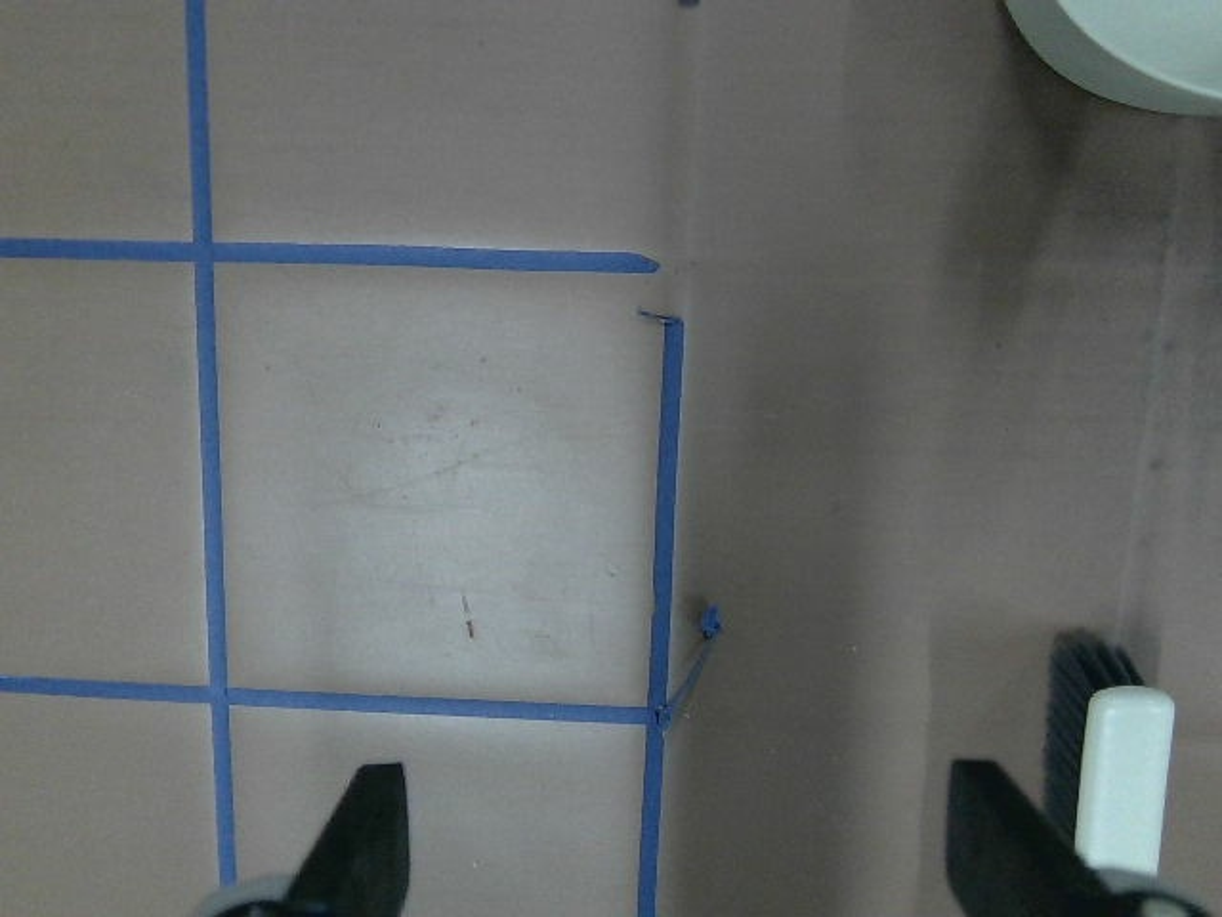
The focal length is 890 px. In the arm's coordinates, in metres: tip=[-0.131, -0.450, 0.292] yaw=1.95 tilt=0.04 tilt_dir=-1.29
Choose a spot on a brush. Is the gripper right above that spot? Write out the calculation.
Brush: pixel (1123, 763)
Spot straight below the gripper: (667, 508)
Offset right in the image ~ 0.210 m
Offset up in the image ~ -0.115 m
Image right, in the arm's axes = (cos(yaw), sin(yaw)) = (cos(1.95), sin(1.95)) = (-0.370, 0.929)
Image up, in the arm's axes = (-sin(yaw), cos(yaw)) = (-0.929, -0.370)
Move = offset right * image right + offset up * image up = 0.210 * (-0.370, 0.929) + (-0.115) * (-0.929, -0.370) = (0.029, 0.238) m
Target = tip + move = (-0.131, -0.450) + (0.029, 0.238) = (-0.102, -0.212) m
Distance to move = sqrt(0.029**2 + 0.238**2) = 0.240 m
Lined up (within 0.02 m)? 0.240 >= 0.02, so no
